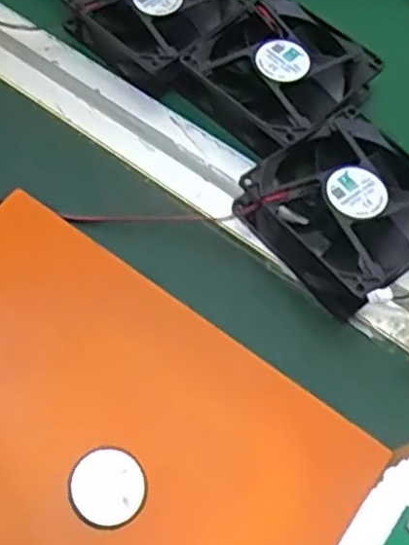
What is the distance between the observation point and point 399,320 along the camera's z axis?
339 mm

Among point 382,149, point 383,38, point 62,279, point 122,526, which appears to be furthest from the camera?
point 383,38

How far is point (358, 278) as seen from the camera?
1.036ft

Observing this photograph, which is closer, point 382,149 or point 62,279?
point 62,279

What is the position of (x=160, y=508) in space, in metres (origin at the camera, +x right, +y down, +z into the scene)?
(-0.017, 0.090, 0.271)

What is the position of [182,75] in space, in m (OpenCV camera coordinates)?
(-0.013, -0.113, 0.395)

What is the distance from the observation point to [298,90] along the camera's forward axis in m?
0.37

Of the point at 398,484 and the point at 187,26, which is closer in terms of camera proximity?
the point at 398,484

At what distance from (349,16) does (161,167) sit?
0.642ft

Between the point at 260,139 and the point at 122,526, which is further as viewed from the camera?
the point at 260,139

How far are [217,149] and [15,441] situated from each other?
7.24 inches

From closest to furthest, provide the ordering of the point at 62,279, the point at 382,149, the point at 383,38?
the point at 62,279
the point at 382,149
the point at 383,38

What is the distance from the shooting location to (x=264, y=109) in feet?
1.22

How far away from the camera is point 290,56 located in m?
0.38

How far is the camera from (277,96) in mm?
368

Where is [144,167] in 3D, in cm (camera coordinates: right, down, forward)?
(-3.1, -5.5, 36.2)

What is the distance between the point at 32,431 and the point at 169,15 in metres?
0.24

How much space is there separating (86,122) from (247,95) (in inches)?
3.48

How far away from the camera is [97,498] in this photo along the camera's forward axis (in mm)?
269

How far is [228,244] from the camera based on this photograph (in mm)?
351

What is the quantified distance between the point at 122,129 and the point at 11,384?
0.15m

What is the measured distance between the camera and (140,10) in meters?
0.38
